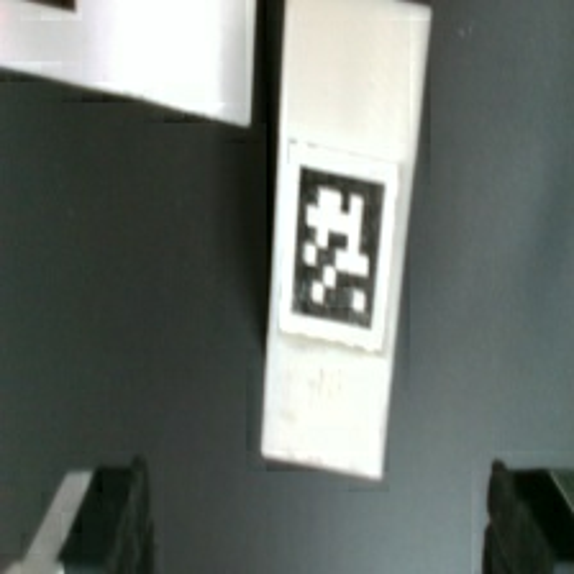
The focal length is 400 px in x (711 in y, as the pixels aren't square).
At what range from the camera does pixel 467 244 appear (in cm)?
12.4

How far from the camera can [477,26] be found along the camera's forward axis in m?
0.114

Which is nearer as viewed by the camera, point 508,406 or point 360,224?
point 360,224

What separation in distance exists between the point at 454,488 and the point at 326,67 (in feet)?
0.309

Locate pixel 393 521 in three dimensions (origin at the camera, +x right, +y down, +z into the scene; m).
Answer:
(0.035, 0.046, 0.138)

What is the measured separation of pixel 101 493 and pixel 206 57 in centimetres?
7.1

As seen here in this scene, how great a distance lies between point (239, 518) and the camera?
13.8 cm

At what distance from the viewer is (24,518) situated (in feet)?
0.451

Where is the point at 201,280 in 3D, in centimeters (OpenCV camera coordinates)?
(-2.8, 0.0, 12.5)

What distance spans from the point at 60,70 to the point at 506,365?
0.143m

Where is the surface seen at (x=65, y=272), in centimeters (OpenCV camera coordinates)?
(-6.9, -0.2, 12.4)

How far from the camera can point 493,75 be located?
116 millimetres

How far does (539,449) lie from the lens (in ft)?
0.441

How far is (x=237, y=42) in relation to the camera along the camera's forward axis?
11.4 cm

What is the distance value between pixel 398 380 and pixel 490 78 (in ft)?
0.188

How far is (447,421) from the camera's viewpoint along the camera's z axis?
133 millimetres

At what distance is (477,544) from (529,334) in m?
0.044

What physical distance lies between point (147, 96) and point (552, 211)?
12.1cm

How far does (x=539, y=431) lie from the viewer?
0.133 m

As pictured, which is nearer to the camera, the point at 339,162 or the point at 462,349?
the point at 339,162

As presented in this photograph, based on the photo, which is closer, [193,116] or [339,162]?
[339,162]
